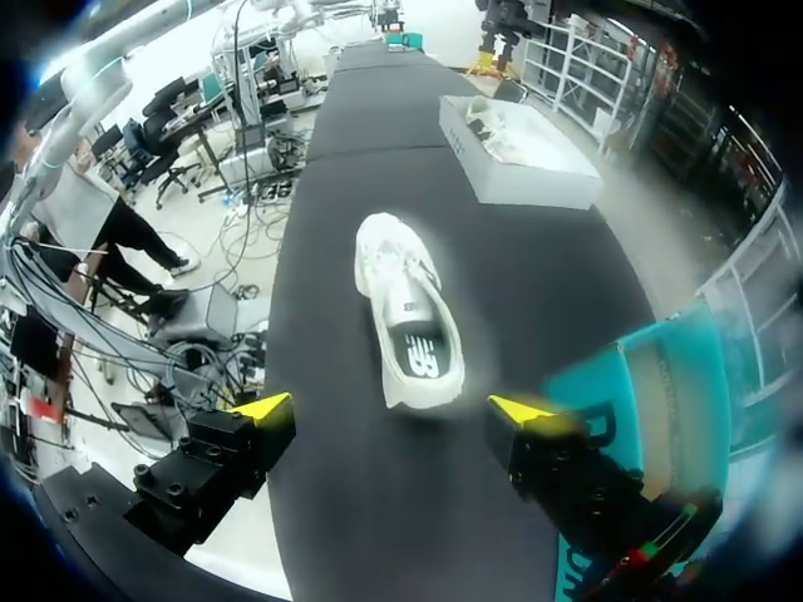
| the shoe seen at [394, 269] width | 76 mm |
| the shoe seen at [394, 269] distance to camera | 301 mm |
